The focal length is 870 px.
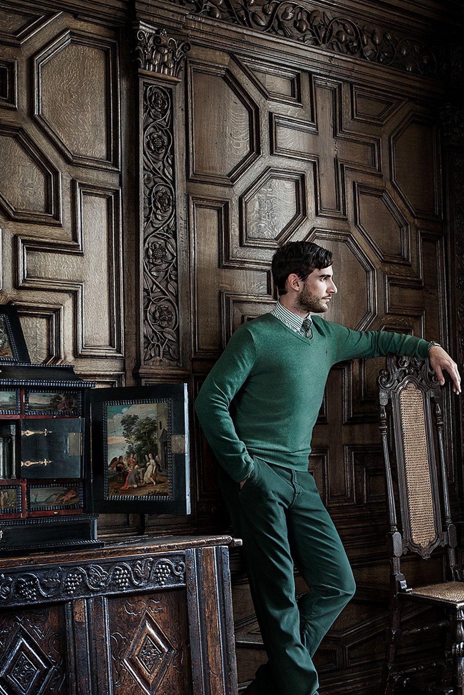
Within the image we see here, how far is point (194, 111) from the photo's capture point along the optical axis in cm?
380

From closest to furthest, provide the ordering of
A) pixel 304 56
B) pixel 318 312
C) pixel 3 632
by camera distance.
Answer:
pixel 3 632 < pixel 318 312 < pixel 304 56

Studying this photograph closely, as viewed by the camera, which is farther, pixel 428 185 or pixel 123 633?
pixel 428 185

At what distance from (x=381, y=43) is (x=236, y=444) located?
2400 millimetres

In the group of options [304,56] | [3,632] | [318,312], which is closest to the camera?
[3,632]

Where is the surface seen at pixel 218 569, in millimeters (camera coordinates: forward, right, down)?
(2823, -45, 728)

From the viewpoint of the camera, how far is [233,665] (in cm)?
277

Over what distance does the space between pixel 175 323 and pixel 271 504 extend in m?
0.87

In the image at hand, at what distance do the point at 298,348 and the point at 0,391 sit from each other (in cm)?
124

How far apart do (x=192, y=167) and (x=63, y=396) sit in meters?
1.37

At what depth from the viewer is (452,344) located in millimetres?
4508

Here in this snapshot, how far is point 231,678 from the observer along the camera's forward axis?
9.08ft

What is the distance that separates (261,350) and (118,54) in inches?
53.7

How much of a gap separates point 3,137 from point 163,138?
673mm

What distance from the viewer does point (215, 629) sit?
2.77m

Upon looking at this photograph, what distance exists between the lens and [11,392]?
2.71 meters

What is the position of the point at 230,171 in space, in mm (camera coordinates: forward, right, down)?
(3868, -6, -774)

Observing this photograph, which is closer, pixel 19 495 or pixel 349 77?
pixel 19 495

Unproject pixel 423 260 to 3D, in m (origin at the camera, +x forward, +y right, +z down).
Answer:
(4.46, 0.98, -0.44)

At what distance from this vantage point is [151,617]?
270 cm

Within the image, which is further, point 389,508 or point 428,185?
point 428,185

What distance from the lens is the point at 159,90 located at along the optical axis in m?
3.67

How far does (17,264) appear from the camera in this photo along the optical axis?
328cm
